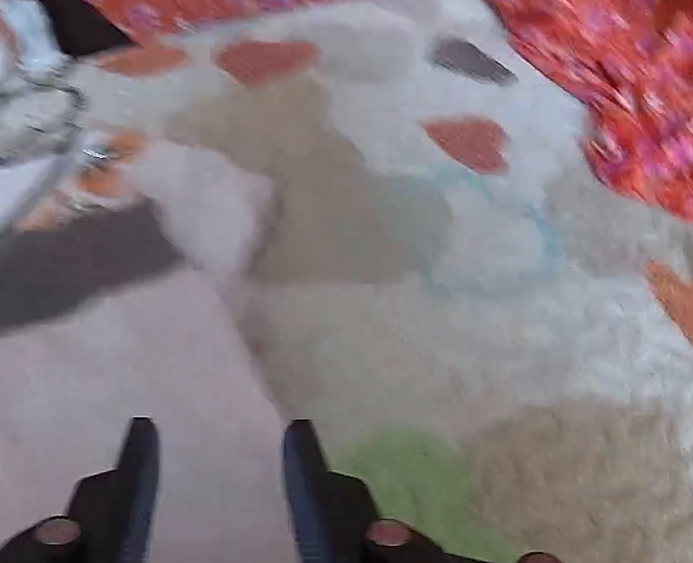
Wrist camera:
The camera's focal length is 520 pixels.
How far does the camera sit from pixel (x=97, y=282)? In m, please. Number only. 0.213
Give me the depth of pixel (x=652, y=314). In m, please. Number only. 0.235
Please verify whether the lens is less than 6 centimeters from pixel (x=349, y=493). nope
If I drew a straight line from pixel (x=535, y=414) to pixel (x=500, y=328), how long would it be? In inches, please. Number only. 1.8
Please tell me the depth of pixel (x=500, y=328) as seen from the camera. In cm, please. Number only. 23.3
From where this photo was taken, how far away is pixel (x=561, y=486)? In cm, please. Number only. 18.0
